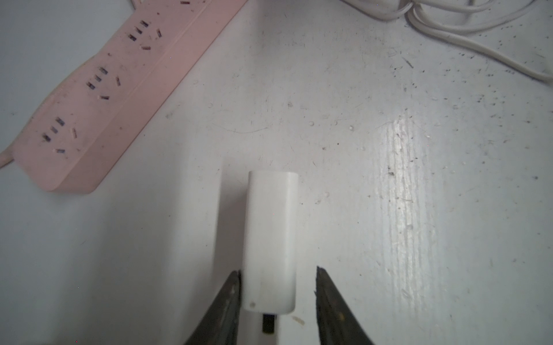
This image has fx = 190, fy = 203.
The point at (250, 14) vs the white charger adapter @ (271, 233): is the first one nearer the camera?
No
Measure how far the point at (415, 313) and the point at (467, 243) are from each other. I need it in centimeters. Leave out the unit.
5.4
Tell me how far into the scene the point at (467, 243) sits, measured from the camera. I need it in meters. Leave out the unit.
0.124
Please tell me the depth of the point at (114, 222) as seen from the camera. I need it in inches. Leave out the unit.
5.6
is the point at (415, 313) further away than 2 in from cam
Yes
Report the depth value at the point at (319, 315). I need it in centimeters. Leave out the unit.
8.8
